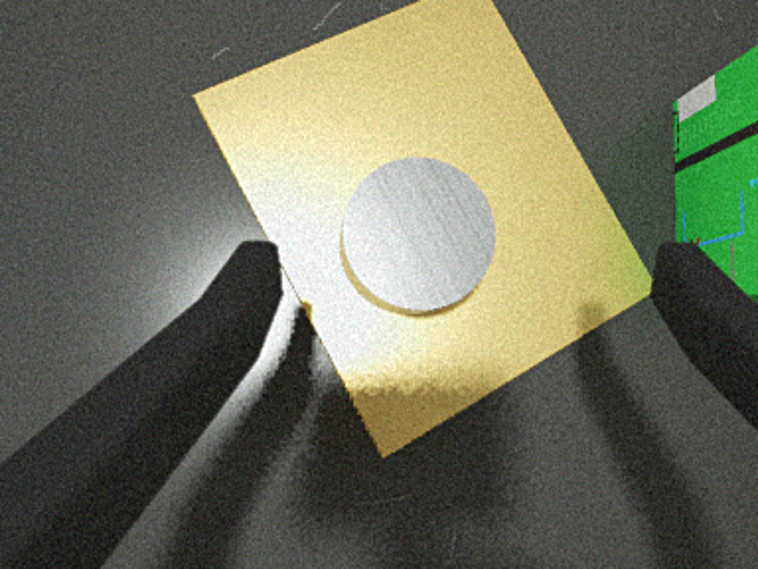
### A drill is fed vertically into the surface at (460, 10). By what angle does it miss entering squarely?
approximately 0 deg

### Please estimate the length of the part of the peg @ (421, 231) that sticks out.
approximately 3cm

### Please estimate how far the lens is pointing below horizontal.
approximately 82 deg

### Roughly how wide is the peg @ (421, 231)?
approximately 5cm

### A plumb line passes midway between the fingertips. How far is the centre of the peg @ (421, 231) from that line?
approximately 2cm

